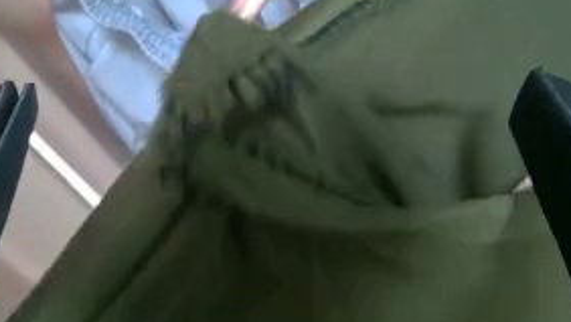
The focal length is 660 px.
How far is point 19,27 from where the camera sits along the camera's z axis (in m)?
0.62

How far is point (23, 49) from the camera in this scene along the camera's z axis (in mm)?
613

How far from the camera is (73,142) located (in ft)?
2.19

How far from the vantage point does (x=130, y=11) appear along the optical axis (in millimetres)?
550

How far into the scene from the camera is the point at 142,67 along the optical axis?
0.60m

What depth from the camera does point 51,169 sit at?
669 millimetres

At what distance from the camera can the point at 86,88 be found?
67.1cm
